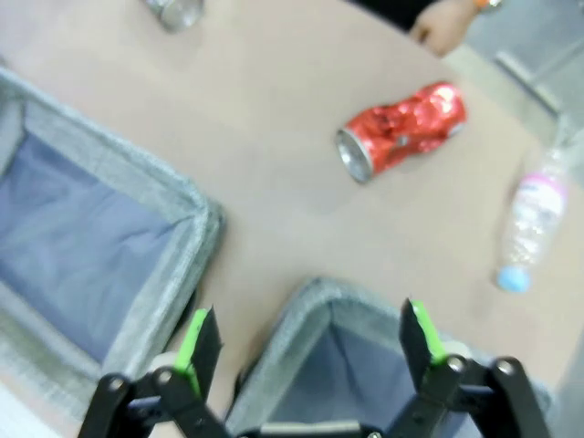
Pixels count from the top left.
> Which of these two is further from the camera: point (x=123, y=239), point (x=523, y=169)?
point (x=523, y=169)
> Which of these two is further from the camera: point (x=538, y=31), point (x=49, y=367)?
point (x=538, y=31)
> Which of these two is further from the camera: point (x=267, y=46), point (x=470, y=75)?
point (x=470, y=75)
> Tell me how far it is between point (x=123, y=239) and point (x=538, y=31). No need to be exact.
approx. 208 cm
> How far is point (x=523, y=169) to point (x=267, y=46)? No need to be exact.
approx. 32 cm
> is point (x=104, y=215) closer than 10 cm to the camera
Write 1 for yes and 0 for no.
0
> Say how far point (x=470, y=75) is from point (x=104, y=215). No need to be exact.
approx. 173 cm
